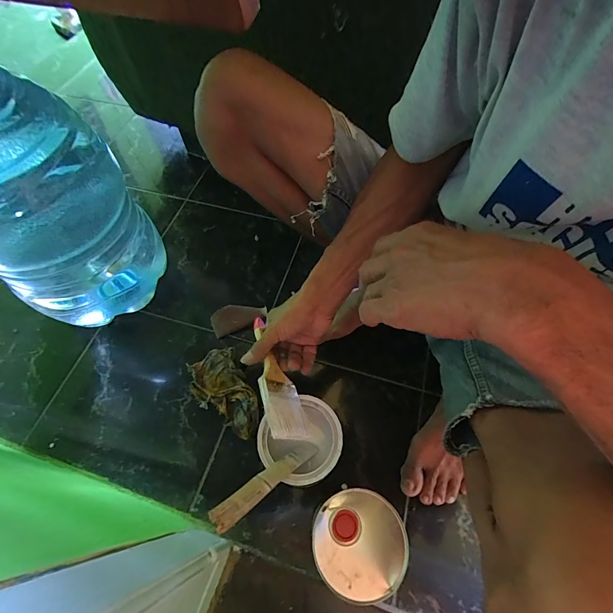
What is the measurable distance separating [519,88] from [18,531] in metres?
0.457

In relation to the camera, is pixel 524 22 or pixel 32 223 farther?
pixel 32 223

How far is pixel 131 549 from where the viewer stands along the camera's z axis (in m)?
0.294

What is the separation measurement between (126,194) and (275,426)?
422 mm

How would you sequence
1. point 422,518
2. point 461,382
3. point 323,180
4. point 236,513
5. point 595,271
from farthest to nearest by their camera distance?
point 422,518
point 323,180
point 461,382
point 236,513
point 595,271

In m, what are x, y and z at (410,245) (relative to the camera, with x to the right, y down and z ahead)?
(0.069, -0.041, 0.224)

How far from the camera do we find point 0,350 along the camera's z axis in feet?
2.042

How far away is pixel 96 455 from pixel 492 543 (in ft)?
1.814

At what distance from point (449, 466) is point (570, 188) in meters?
0.419

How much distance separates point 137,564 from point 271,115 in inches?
17.11

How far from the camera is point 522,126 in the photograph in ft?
0.705

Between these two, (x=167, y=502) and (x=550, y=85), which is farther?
(x=167, y=502)

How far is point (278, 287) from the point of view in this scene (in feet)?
2.243

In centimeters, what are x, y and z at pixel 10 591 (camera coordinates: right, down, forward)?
(-15.3, 14.7, 17.3)

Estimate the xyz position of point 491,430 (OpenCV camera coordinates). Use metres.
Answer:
(0.149, 0.100, 0.270)

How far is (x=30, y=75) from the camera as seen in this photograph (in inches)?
48.17

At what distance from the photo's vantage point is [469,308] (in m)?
0.173

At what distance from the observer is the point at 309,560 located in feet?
1.477

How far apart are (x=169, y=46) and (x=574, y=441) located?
67.3cm

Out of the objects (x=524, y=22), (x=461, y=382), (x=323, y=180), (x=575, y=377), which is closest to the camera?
(x=575, y=377)

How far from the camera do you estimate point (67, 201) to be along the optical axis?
0.453m

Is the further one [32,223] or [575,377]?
[32,223]

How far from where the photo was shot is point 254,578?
43.7 cm
